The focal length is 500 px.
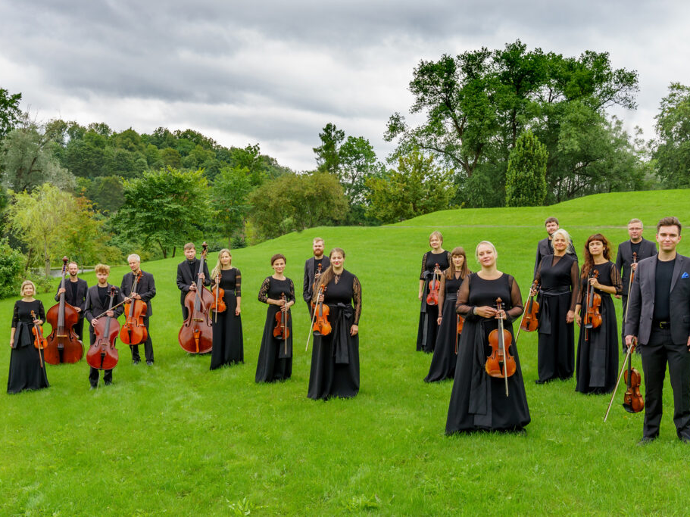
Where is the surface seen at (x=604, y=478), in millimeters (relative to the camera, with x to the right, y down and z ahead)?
(2633, 2234, 5041)

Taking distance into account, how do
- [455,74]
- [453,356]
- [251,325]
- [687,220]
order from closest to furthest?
1. [453,356]
2. [251,325]
3. [687,220]
4. [455,74]

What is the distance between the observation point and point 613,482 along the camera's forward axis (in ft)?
16.2

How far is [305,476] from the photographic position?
558 centimetres

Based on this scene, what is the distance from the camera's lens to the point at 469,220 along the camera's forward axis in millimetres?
36434

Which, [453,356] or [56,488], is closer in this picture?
[56,488]

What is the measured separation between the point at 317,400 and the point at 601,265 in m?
4.90

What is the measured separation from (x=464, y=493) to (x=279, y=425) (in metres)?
2.99

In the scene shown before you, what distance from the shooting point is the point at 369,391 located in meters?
8.45

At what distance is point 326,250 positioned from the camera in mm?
30270

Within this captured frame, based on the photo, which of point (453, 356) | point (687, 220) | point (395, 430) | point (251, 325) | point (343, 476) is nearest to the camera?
point (343, 476)

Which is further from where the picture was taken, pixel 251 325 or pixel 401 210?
pixel 401 210

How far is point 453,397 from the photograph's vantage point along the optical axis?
6.33m

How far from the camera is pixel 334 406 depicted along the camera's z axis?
7680 millimetres

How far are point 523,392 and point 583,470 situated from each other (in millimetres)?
1145

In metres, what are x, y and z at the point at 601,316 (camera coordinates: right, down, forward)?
(3.84, 0.87, 7.45)

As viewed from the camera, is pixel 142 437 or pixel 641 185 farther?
pixel 641 185

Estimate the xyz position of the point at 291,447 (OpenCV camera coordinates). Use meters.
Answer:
(-0.67, 2.40, 6.33)

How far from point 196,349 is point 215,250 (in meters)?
46.8

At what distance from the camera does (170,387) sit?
940 centimetres

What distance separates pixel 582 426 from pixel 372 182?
47.8 meters

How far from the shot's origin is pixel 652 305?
5.59m

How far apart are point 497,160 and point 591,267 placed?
1984 inches
